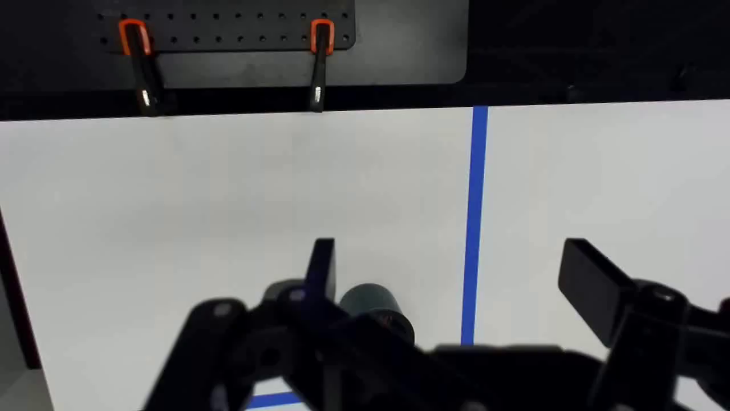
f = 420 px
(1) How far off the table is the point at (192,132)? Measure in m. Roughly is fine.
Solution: 0.00 meters.
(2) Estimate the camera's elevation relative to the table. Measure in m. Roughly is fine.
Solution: 0.59 meters.
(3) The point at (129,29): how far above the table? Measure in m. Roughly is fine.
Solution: 0.02 meters.
